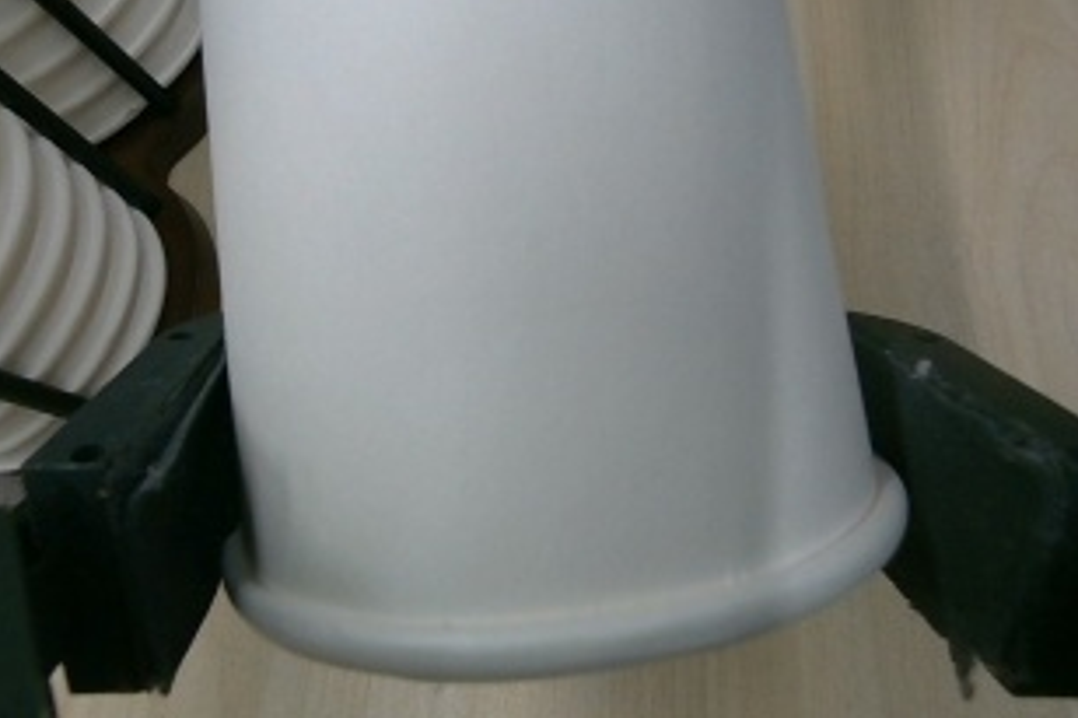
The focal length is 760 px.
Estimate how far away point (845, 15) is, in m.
0.19
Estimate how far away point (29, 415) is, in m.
0.18
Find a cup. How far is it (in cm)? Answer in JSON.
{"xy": [526, 260], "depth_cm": 6.3}
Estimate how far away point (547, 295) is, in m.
0.06
